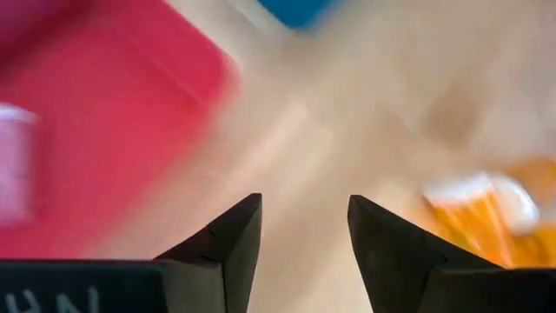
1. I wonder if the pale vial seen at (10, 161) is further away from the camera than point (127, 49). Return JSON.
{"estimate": false}
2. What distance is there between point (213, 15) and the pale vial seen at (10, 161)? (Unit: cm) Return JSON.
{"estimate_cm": 15.6}
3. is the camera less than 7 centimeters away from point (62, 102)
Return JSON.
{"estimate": false}
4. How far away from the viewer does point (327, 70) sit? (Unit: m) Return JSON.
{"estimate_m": 0.226}
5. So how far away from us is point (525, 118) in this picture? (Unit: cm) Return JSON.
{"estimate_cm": 27.5}
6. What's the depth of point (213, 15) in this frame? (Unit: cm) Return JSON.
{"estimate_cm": 20.8}
